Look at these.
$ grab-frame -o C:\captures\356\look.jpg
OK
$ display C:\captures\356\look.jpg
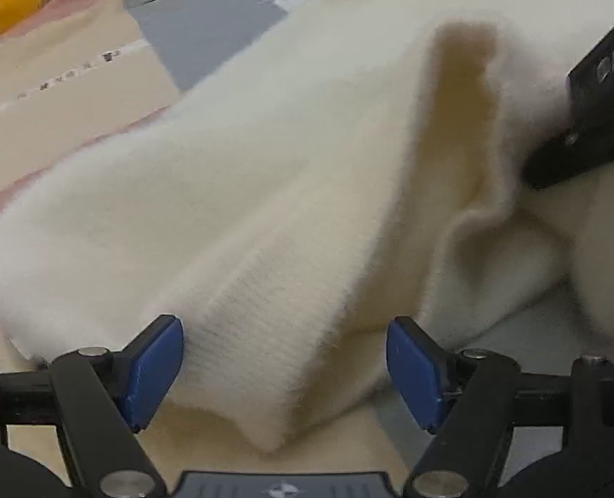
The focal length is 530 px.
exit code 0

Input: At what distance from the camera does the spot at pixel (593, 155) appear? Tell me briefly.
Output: 17.6cm or so.
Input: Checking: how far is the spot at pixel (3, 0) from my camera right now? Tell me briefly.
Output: About 83.9cm from the camera.
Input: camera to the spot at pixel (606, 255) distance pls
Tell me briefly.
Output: About 19.5cm from the camera.
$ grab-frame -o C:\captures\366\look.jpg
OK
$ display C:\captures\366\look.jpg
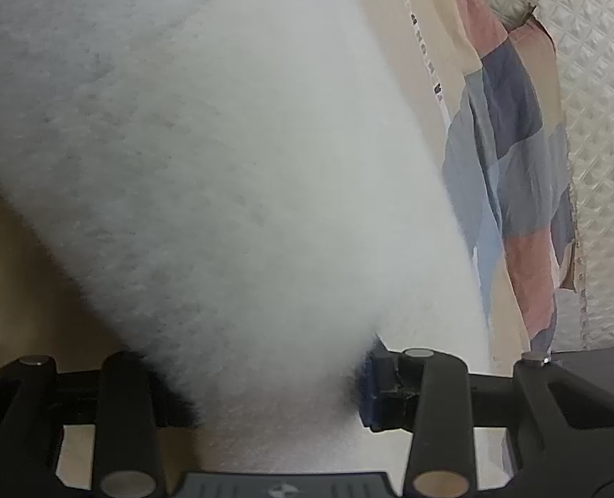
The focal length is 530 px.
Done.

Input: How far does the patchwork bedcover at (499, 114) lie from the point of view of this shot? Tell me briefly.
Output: 83.4cm or so.
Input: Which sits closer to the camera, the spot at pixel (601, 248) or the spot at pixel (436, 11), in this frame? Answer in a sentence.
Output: The spot at pixel (436, 11) is the nearer one.
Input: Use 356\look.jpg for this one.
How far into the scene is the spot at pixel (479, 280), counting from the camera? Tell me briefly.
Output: Depth: 21.9cm.
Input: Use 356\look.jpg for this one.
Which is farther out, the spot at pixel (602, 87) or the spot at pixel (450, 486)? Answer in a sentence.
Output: That would be the spot at pixel (602, 87).
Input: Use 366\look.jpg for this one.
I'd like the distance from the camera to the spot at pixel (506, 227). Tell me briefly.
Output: 91.9cm or so.
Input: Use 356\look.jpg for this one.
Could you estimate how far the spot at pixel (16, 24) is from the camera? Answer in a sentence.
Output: It's 80.5cm away.
